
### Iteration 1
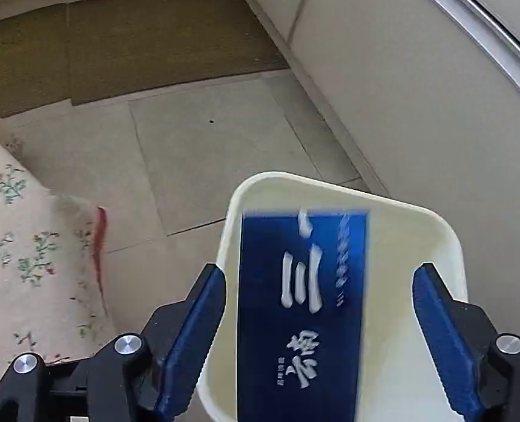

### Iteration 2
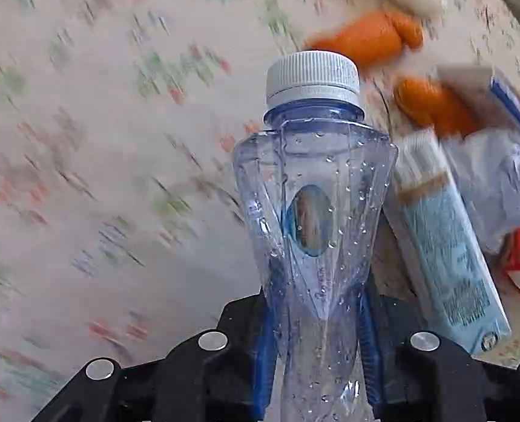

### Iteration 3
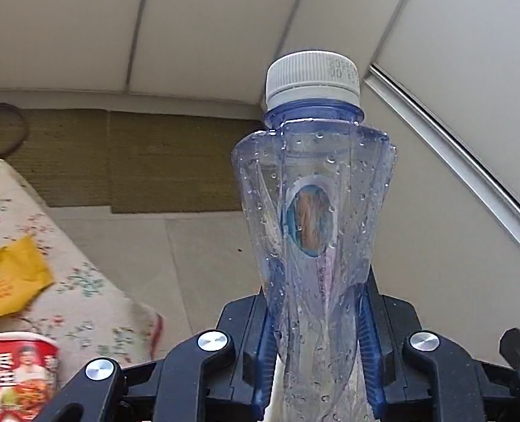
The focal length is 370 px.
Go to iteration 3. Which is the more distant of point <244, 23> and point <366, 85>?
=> point <244, 23>
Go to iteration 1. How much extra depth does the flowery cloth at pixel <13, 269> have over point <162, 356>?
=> 0.16 metres
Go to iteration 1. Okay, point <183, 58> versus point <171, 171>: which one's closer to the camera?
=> point <171, 171>
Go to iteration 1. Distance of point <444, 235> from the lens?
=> 0.34 metres
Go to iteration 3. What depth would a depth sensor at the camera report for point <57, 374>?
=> 0.26 metres
